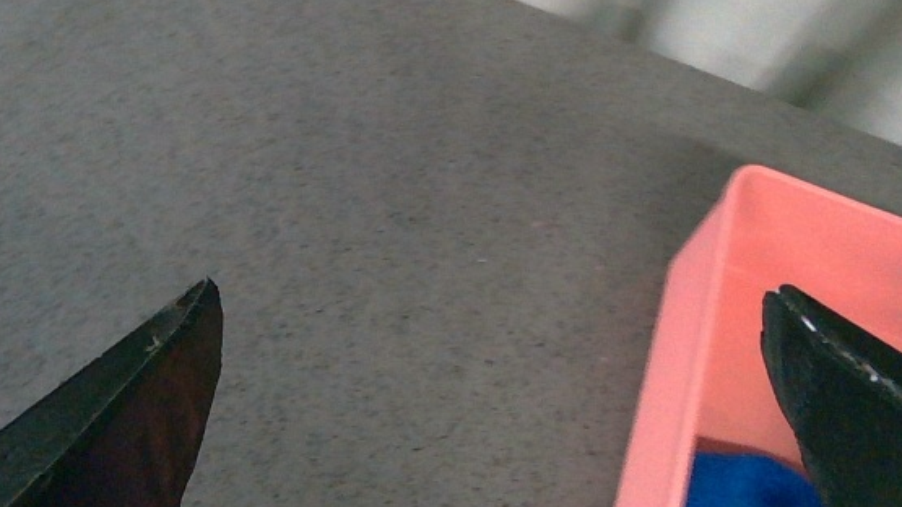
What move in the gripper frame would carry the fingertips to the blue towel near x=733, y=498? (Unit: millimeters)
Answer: right by 153 millimeters, down by 256 millimeters and forward by 128 millimeters
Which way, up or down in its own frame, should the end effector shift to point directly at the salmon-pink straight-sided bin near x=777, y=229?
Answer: down
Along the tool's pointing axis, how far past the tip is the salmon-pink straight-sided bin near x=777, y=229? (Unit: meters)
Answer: approximately 0.216 meters
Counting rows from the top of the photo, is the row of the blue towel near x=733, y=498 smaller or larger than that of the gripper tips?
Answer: larger
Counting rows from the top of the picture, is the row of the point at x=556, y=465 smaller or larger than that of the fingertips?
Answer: larger
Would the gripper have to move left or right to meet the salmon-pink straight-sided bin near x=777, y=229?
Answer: right
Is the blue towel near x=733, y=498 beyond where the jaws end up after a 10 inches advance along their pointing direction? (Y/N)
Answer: N
